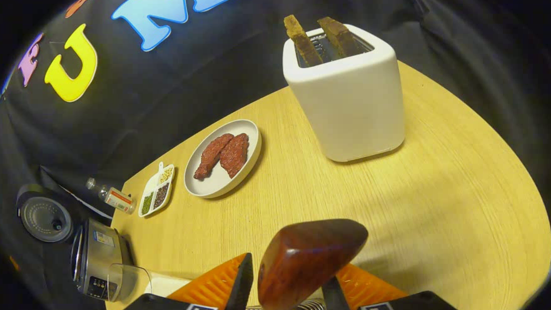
**Determine the distance from the wooden table @ (445, 194) to the little bottle @ (117, 199).
a: 78 centimetres
b: 55 centimetres
c: 113 centimetres**
a

**For this image, determine the depth of the wooden table @ (445, 194).
a: 166 centimetres
b: 17 centimetres
c: 36 centimetres
d: 78 centimetres**
b

**What's the range from the camera to the dark wooden spoon @ (308, 256)?
a: 7 centimetres
b: 4 centimetres**
a

**Distance of the little bottle @ (117, 199) from the lens?
a: 48 centimetres
b: 25 centimetres
c: 13 centimetres
d: 93 centimetres**
a

**Find the distance between the spot at pixel (331, 35) and the spot at pixel (383, 240).
a: 27 centimetres
b: 43 centimetres
c: 111 centimetres
d: 69 centimetres**
a

**Which one is more distant from the lens: the white toaster @ (348, 94) or the spot at pixel (428, 69)?
a: the spot at pixel (428, 69)
b: the white toaster @ (348, 94)**
a

**The spot at pixel (271, 97) farther than the spot at pixel (414, 259) by?
a: 75 centimetres
b: 151 centimetres
c: 38 centimetres
d: 19 centimetres**
c

